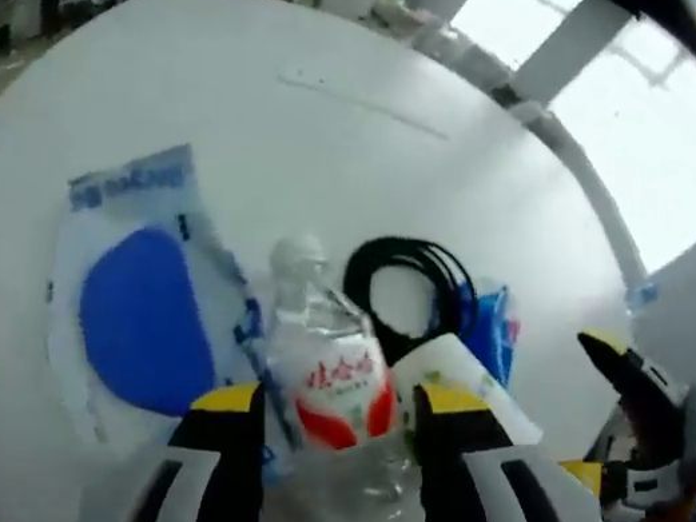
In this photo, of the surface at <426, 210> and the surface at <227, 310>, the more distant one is the surface at <426, 210>.
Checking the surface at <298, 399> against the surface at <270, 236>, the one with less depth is the surface at <298, 399>.
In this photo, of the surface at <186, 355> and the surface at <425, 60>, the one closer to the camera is the surface at <186, 355>.
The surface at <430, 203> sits 30.1 cm from the camera.
